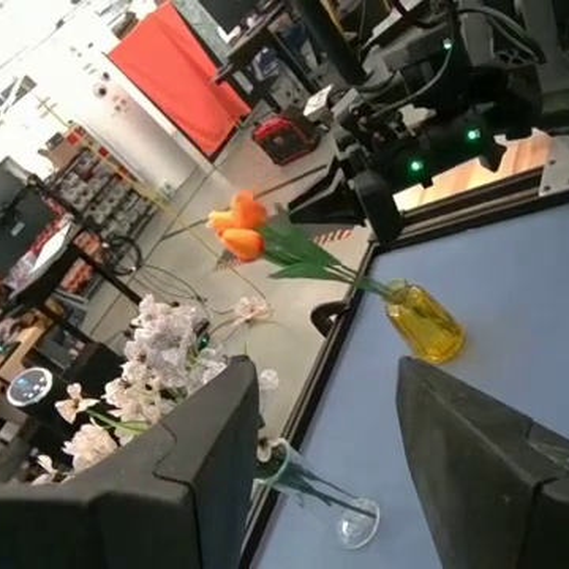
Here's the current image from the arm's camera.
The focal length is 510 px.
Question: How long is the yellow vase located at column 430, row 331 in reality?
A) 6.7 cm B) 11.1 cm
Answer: B) 11.1 cm

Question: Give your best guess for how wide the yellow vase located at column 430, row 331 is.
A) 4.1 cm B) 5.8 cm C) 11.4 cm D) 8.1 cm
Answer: B) 5.8 cm

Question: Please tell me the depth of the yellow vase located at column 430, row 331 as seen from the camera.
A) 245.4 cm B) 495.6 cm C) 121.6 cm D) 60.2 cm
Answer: D) 60.2 cm

